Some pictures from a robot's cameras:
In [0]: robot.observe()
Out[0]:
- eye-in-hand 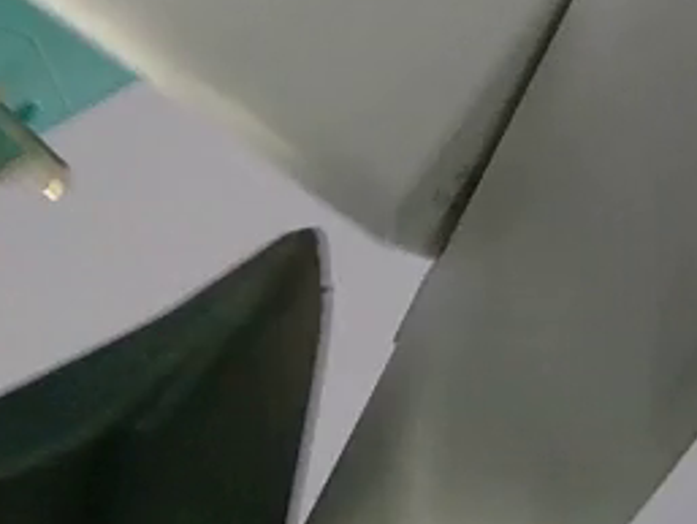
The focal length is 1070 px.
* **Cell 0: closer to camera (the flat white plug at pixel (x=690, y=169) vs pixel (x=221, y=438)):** flat white plug at pixel (x=690, y=169)
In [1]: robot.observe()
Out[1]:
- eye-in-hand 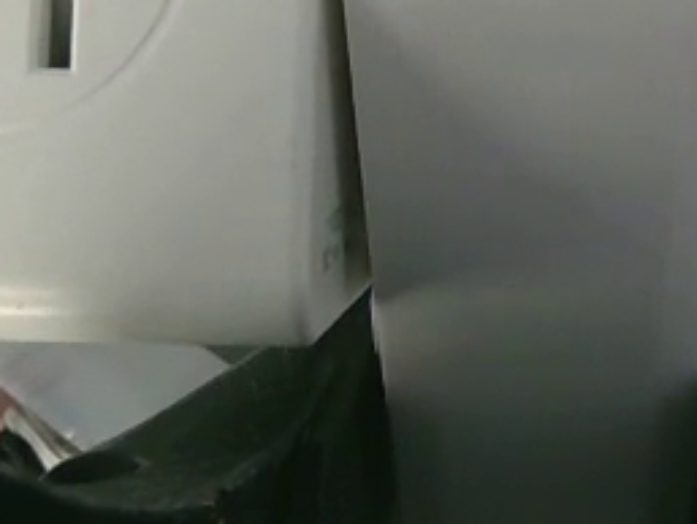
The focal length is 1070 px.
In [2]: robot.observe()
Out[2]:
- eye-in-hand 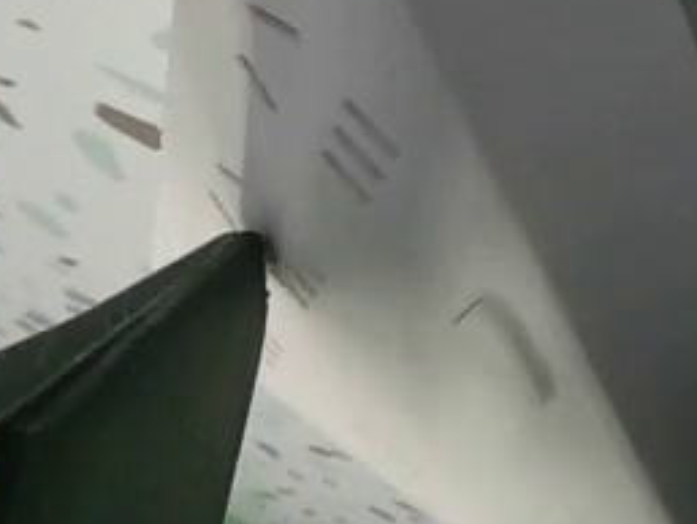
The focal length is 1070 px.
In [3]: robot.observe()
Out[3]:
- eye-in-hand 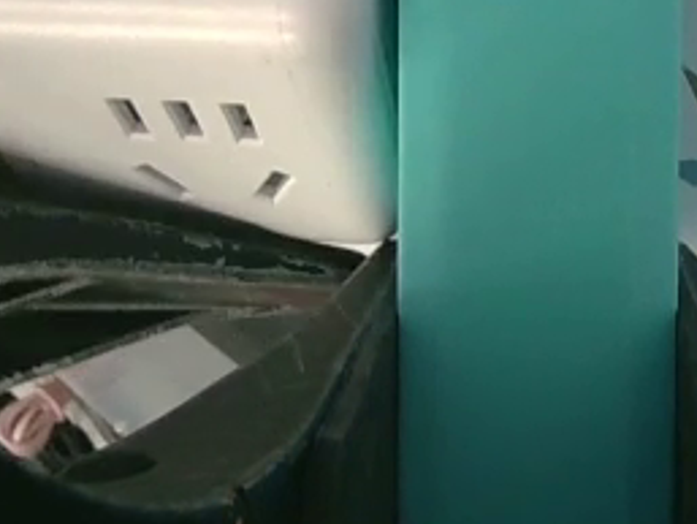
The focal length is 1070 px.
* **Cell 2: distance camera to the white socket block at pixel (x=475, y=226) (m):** 0.107
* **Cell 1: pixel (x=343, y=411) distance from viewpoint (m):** 0.094
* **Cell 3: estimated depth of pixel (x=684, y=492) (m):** 0.119
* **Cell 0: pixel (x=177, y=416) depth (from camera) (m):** 0.098
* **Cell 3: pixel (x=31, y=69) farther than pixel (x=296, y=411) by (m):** 0.024
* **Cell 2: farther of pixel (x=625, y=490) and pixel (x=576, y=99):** pixel (x=625, y=490)
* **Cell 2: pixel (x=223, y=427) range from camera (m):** 0.142
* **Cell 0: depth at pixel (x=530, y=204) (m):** 0.096
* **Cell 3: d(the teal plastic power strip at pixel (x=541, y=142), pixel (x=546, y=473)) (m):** 0.035
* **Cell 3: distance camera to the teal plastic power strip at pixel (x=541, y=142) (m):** 0.110
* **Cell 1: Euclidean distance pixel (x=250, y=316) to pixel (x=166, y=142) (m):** 0.014
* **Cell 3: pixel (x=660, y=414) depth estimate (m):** 0.111
